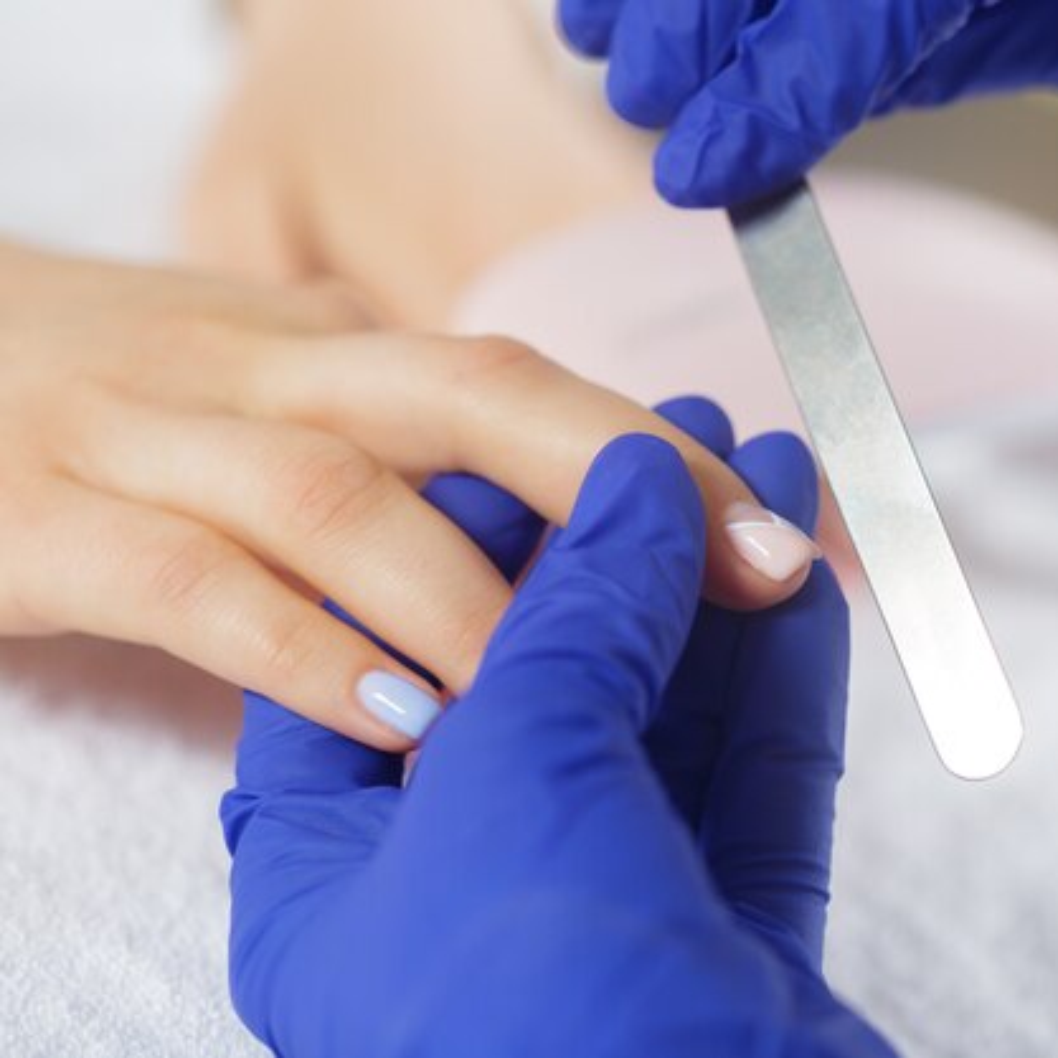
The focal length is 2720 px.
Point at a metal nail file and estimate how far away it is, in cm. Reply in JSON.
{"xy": [876, 485], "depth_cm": 52.9}
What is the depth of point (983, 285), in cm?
75.0
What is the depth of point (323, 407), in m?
0.585
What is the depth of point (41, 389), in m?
0.586
